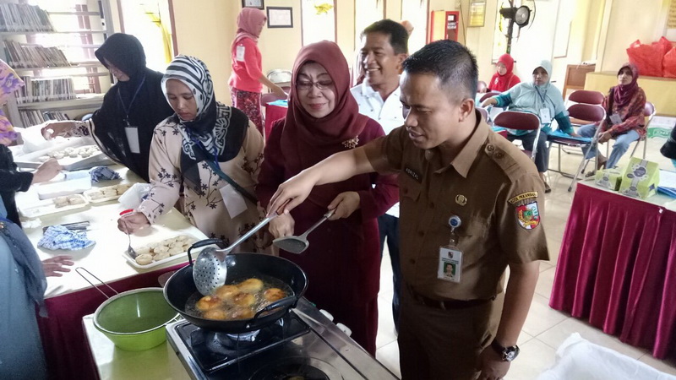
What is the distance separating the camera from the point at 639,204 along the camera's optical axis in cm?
215

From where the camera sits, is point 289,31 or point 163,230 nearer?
point 163,230

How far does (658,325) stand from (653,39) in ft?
23.1

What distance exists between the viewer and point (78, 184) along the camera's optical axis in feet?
7.27

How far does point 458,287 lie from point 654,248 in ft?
5.06

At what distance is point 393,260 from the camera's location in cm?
219

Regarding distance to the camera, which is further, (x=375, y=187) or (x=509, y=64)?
(x=509, y=64)

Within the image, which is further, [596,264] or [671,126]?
[671,126]

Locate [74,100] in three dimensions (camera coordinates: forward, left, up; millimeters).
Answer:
(4629, 2731, 934)

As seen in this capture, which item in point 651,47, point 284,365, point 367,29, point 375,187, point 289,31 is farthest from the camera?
point 651,47

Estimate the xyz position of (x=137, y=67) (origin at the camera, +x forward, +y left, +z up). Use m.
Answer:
(2.22, 1.00, 0.61)

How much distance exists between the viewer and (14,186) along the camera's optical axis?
151cm

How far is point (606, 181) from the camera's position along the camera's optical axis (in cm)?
234

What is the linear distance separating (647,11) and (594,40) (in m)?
1.84

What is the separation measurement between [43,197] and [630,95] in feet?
16.1

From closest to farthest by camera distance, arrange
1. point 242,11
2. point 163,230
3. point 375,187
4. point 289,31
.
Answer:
point 375,187 → point 163,230 → point 242,11 → point 289,31

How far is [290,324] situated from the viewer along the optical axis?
40.4 inches

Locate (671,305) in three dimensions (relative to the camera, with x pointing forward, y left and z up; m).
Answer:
(2.10, -1.57, -0.54)

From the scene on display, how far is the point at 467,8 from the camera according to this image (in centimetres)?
775

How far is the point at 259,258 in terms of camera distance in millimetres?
1201

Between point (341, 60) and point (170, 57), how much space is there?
4.89 metres

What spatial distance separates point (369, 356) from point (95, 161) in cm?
231

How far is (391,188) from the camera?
4.83 ft
